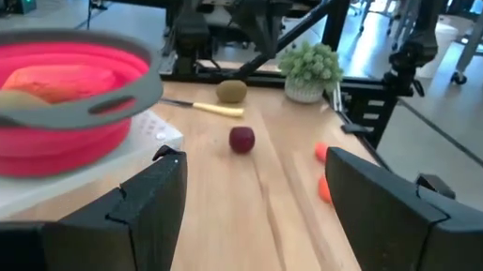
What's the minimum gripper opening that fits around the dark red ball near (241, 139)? 43 mm
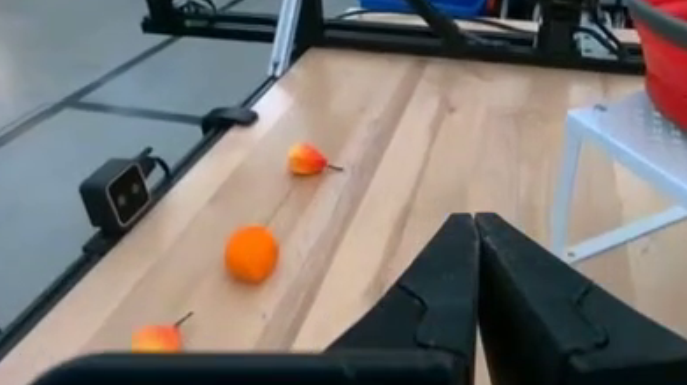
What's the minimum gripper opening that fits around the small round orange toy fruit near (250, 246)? 39 mm
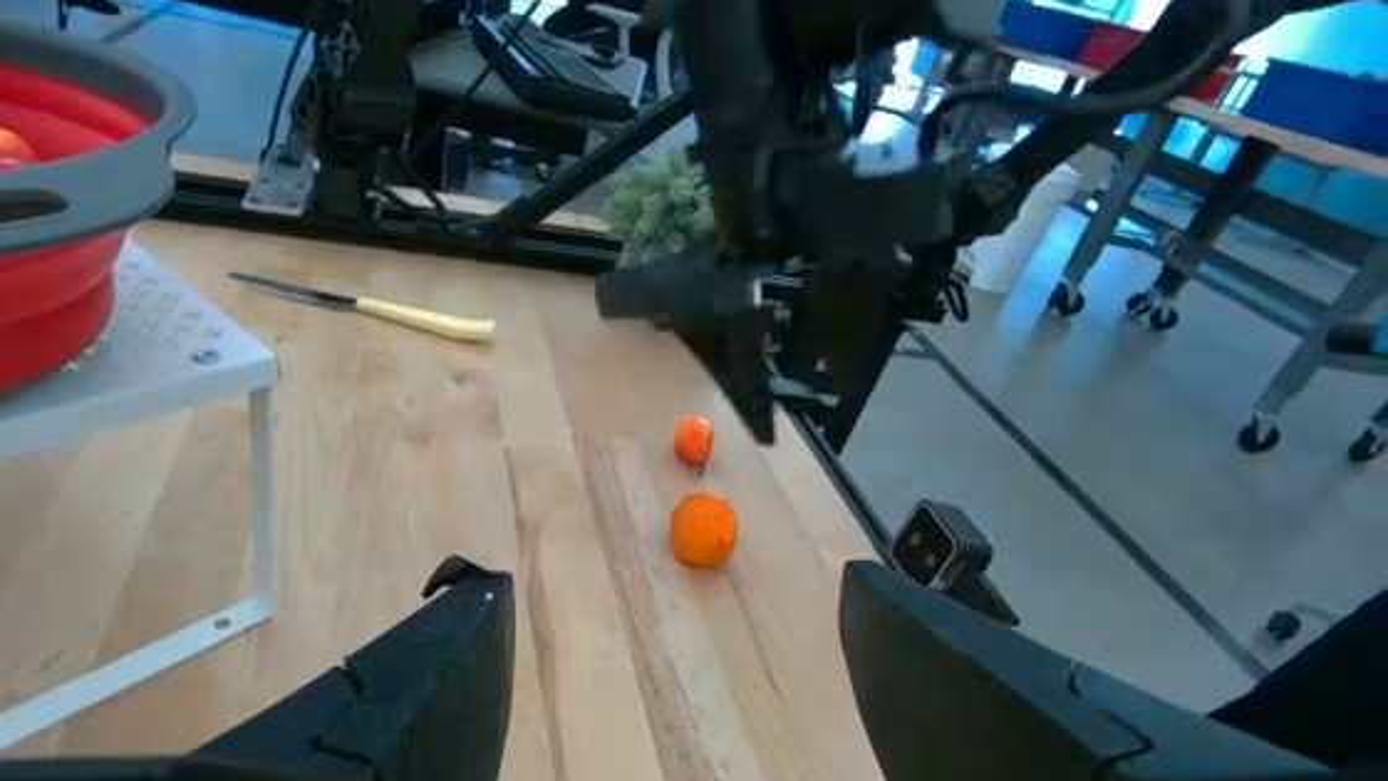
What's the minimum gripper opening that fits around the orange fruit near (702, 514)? 35 mm
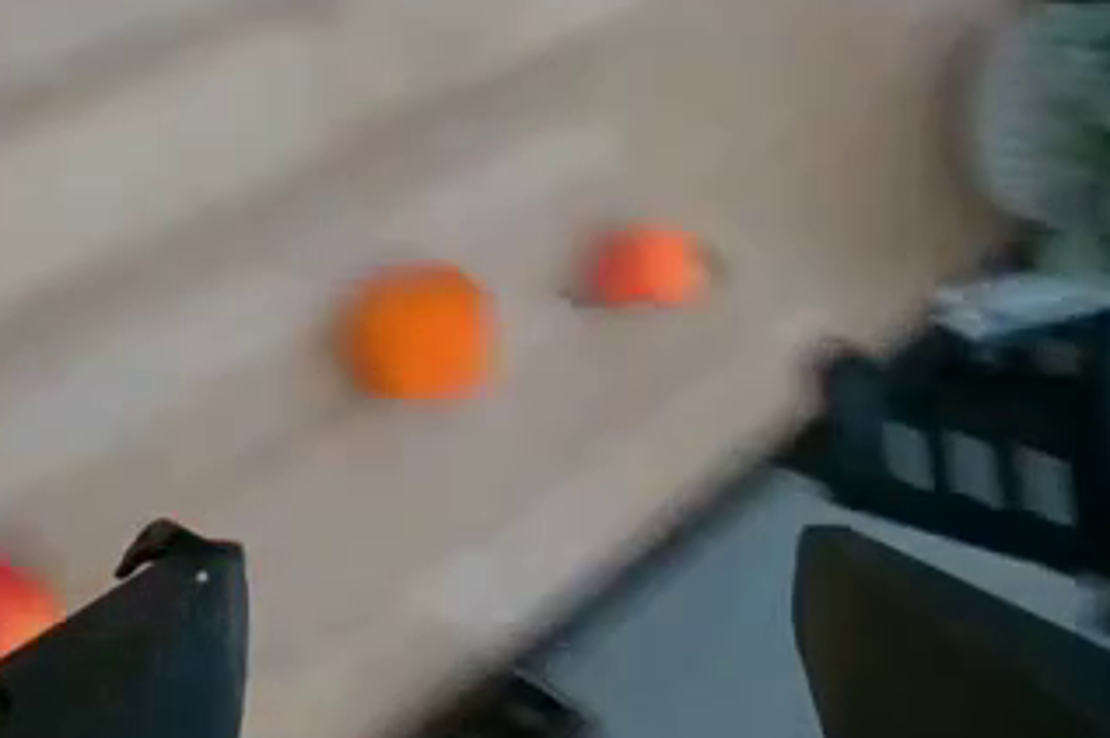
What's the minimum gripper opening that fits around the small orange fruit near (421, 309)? 45 mm
